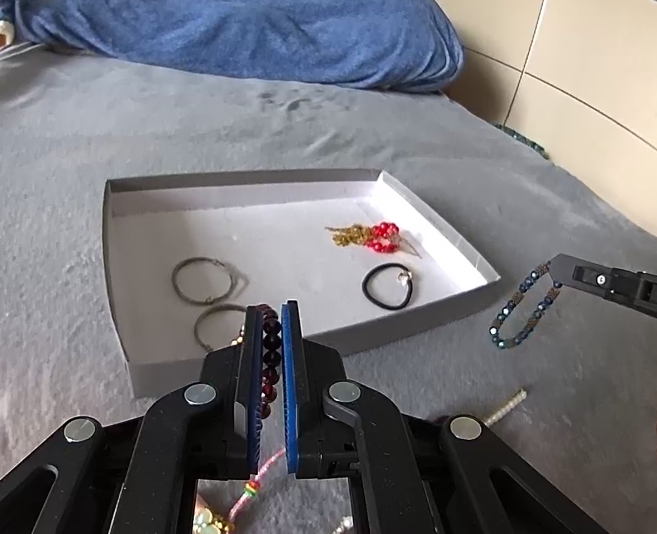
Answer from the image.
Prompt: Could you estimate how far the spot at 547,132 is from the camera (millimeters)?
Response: Looks like 1341 millimeters.

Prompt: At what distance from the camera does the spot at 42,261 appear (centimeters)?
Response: 23.2 centimeters from the camera.

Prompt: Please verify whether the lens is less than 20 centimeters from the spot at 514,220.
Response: no

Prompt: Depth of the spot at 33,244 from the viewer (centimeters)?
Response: That's 24.1 centimeters.

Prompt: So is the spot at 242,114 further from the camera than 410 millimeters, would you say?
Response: yes

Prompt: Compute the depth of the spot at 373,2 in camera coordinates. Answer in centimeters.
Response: Somewhere near 94.6 centimeters.

